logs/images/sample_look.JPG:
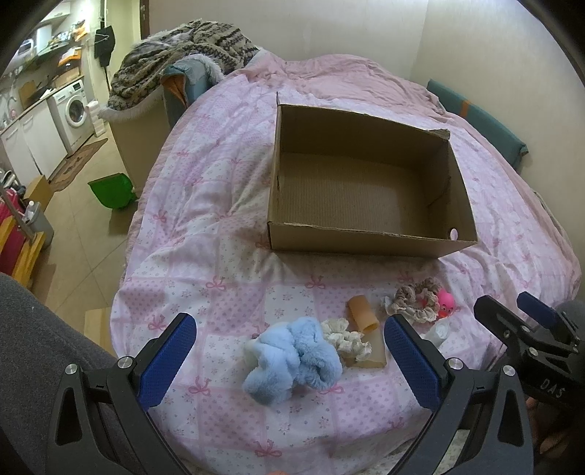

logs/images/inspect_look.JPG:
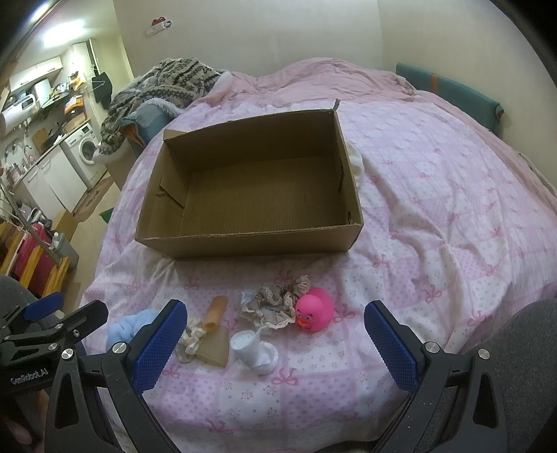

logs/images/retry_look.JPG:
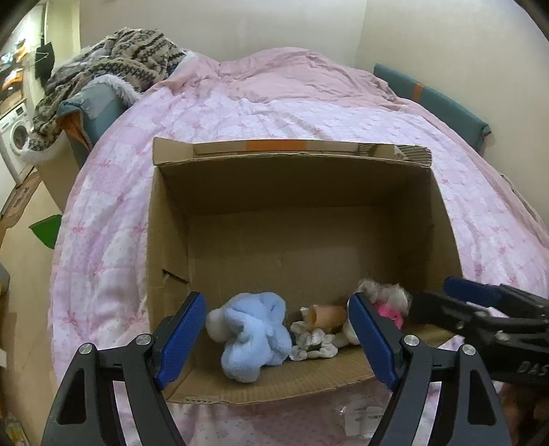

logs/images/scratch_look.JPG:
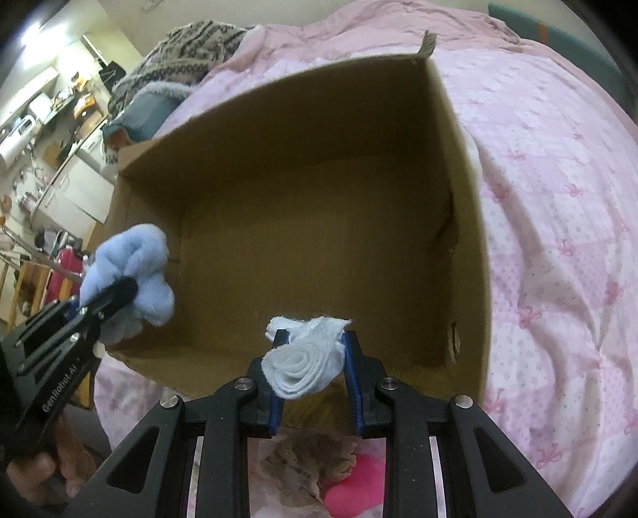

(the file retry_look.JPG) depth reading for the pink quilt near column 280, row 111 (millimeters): 652
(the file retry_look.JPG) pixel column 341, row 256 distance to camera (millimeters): 259
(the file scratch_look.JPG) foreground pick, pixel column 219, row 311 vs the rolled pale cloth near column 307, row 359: rolled pale cloth near column 307, row 359
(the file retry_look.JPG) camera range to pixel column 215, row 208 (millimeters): 246
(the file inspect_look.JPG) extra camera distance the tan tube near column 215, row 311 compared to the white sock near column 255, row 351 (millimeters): 74
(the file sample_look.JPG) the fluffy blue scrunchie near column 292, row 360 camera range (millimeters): 161
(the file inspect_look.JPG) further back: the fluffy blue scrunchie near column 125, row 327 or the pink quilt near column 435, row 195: pink quilt
